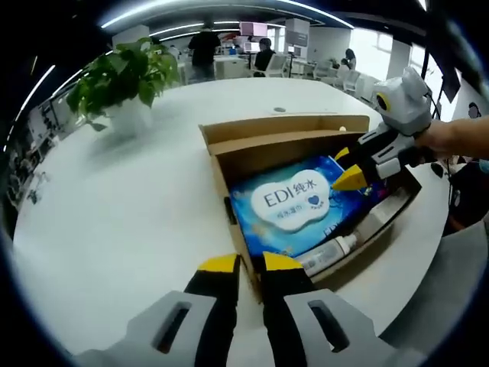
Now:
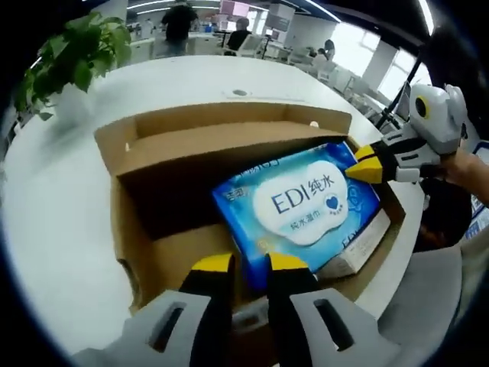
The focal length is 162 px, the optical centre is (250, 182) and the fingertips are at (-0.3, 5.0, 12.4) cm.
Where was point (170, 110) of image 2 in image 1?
[234, 123]
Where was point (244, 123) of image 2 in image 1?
[289, 132]
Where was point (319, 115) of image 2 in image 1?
[345, 121]
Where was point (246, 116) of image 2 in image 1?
[291, 127]
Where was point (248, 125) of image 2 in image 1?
[292, 133]
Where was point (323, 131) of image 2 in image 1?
[348, 132]
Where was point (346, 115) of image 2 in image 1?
[365, 117]
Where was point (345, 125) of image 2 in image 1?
[366, 126]
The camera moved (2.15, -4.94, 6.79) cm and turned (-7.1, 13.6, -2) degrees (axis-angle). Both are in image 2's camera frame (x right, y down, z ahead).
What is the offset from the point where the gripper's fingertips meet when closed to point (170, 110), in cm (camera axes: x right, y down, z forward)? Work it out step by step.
Match in image 1: (234, 123)
Lens distortion: too large to triangulate
Depth ≈ 21.3 cm
Right of the camera ≈ -12.5 cm
Down from the camera ≈ -11.2 cm
Offset = (right, down, depth) − fingertips = (-12.5, -11.2, 21.3) − (-0.3, 5.0, 12.4) = (-12.2, -16.2, 8.9) cm
Between the fingers? no
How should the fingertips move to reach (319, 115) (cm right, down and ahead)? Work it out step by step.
Match in image 1: (345, 121)
Lens distortion: too large to triangulate
Depth ≈ 25.8 cm
Right of the camera ≈ 12.6 cm
Down from the camera ≈ -12.1 cm
Offset = (right, down, depth) − fingertips = (12.6, -12.1, 25.8) − (-0.3, 5.0, 12.4) = (12.9, -17.1, 13.4) cm
Between the fingers? no
